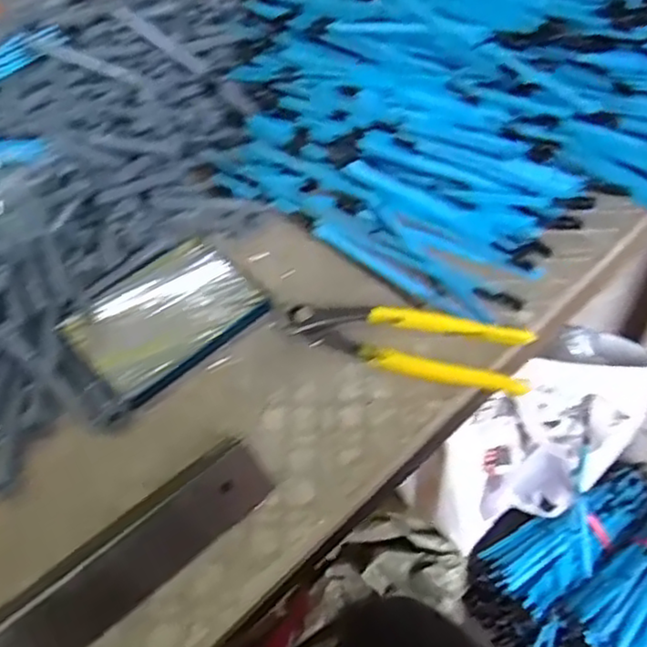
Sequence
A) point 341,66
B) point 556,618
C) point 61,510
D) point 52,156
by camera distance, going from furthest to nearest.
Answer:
point 556,618
point 341,66
point 52,156
point 61,510

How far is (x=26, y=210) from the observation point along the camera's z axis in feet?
1.674

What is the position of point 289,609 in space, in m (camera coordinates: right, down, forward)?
(-0.054, 0.448, 1.054)

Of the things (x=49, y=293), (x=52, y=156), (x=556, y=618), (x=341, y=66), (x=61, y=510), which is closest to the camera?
(x=61, y=510)

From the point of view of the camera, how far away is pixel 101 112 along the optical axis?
1.919 ft

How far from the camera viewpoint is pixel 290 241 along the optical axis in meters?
0.524

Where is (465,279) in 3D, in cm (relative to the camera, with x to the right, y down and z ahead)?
(9.9, -3.1, 47.0)

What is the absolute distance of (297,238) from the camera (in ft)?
1.718

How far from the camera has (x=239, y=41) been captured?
63.0 centimetres

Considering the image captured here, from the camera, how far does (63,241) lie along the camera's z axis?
20.50 inches

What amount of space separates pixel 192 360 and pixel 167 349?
2.0cm

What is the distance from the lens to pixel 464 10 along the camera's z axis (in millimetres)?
550

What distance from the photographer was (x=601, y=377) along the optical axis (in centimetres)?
76.0

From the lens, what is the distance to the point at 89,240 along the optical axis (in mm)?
525

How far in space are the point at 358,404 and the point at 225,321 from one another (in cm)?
11.6

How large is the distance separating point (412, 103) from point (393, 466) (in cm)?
30.1

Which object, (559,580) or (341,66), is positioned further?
(559,580)

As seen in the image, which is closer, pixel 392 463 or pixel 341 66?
pixel 392 463

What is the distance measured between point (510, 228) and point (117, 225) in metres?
0.295

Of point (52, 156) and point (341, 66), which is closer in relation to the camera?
point (52, 156)

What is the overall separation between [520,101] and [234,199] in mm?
237

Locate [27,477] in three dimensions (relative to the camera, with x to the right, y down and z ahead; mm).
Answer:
(-181, 95, 411)

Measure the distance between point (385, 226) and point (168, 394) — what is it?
0.200m
